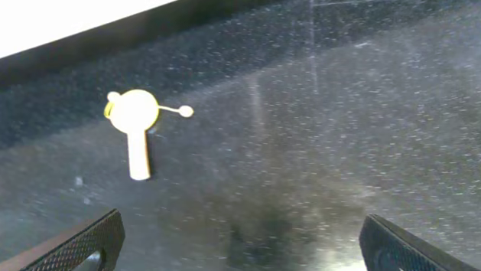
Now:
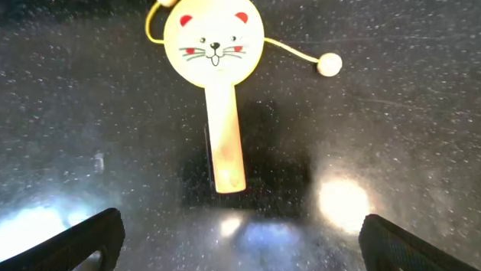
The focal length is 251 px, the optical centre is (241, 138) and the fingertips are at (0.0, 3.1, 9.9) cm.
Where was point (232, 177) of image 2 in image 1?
[143, 171]
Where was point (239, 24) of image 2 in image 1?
[143, 103]
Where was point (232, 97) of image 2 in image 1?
[144, 136]
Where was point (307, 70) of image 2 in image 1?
[178, 116]
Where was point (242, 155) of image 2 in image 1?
[148, 160]
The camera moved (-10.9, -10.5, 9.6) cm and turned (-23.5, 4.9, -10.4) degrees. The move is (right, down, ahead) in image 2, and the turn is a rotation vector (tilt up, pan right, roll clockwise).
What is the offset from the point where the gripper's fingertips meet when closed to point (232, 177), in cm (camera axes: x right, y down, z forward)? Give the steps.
Same point in image 1: (143, 171)
Lens distortion: small
With the camera's turn undone = (143, 171) rotated by (23.5, -4.9, 10.4) degrees = (117, 43)
Parallax in y = 43 - 177 = -134 px
Pixels from centre = 43 - 138 = -95 px
Depth = (focal length * move down - pixels from centre * move ahead) / parallax = (251 * (-10.5) - (-95) * 9.6) / (-134) = (-2635.5 - (-912)) / (-134) = -1723.5 / (-134) = 12.9 cm
Right of the camera = (x - centre x) * depth / focal length = (232 - 241) * 12.9 / 251 = -0.5 cm
Down from the camera = (y - centre y) * depth / focal length = (177 - 138) * 12.9 / 251 = 2.0 cm
From the fingertips = (right, down, depth) - fingertips = (-0.5, 2.0, 12.9) - (0.0, 3.1, 9.9) = (-0.5, -1.1, 3.0) cm
Between the fingers? no
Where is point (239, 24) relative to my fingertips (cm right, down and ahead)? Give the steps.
Same point in image 1: (143, 103)
Lens distortion: small
With the camera's turn undone = (143, 103) rotated by (23.5, -4.9, 10.4) degrees = (117, -44)
Parallax in x = 117 - 239 = -122 px
Pixels from centre = 117 - 241 = -124 px
Depth = (focal length * move right - pixels from centre * move ahead) / parallax = (251 * (-10.9) - (-124) * 9.6) / (-122) = (-2735.9 - (-1190.4)) / (-122) = -1545.5 / (-122) = 12.7 cm
Right of the camera = (x - centre x) * depth / focal length = (239 - 241) * 12.7 / 251 = -0.1 cm
Down from the camera = (y - centre y) * depth / focal length = (24 - 138) * 12.7 / 251 = -5.8 cm
From the fingertips = (right, down, depth) - fingertips = (-0.1, -5.8, 12.7) - (0.0, 3.1, 9.9) = (-0.1, -8.9, 2.8) cm
Between the fingers? no
